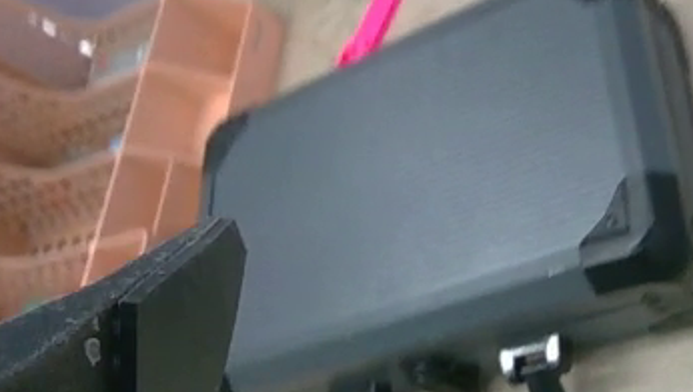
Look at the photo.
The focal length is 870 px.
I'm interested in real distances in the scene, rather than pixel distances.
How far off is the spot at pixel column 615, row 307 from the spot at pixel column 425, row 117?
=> 16.2 centimeters
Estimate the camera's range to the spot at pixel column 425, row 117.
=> 50.8 centimeters
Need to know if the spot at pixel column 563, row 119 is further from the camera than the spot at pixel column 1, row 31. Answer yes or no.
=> no
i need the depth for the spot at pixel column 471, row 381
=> 49.7 centimeters
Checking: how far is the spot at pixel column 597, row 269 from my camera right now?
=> 39.6 centimeters
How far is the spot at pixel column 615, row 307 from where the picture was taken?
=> 41.3 centimeters
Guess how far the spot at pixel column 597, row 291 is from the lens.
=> 39.9 centimeters
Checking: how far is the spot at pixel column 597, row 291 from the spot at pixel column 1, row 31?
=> 68.2 centimeters
